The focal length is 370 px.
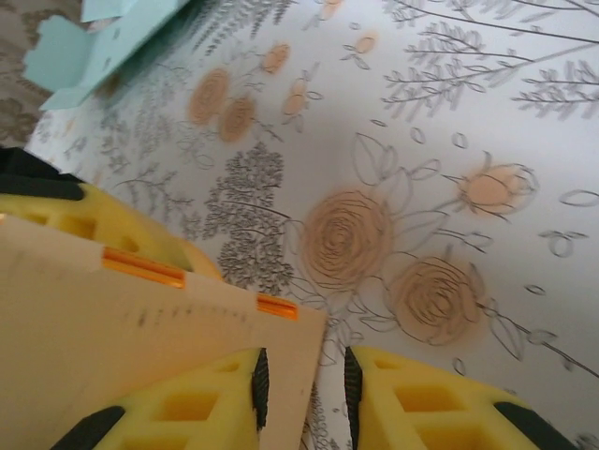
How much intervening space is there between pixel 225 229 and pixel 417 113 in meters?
0.105

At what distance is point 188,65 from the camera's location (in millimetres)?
262

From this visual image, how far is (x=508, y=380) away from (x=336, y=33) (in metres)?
0.160

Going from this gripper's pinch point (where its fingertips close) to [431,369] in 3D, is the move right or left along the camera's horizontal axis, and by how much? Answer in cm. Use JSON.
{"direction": "right", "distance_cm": 2.6}

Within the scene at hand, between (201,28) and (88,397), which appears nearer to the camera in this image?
(88,397)

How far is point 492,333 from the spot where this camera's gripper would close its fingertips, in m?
0.053

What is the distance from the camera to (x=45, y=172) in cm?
15.1

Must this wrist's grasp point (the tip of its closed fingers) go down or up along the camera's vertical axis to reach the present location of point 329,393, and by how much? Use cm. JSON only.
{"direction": "down", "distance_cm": 2.3}

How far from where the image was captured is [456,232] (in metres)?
0.115

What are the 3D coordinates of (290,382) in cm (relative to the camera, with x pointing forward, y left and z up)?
(11.9, 0.4, -5.1)

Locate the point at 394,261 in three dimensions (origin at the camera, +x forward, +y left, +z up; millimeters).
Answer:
(125, -32, -12)

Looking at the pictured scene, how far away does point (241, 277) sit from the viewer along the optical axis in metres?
0.169

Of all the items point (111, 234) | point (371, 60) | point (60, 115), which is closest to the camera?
point (111, 234)

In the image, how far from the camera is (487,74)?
12.4 centimetres

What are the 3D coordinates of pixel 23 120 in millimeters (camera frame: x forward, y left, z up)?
(531, 409, 153)

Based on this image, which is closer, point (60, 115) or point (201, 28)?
point (201, 28)

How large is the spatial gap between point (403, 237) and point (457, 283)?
0.077ft

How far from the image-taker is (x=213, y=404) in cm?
7.0

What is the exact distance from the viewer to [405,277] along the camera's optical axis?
0.122 meters

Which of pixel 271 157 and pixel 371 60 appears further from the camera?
pixel 271 157

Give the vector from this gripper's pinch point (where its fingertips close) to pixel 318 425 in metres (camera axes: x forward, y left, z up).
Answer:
(0.032, -0.004, -0.033)

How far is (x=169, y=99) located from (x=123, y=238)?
19.2 cm

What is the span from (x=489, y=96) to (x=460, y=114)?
0.034 feet

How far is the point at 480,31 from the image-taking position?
0.425 ft

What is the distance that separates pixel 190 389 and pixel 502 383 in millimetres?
81

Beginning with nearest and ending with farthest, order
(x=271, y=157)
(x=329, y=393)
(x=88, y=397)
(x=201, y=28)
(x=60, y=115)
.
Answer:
(x=88, y=397) → (x=329, y=393) → (x=271, y=157) → (x=201, y=28) → (x=60, y=115)

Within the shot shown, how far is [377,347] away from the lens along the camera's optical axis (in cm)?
12.0
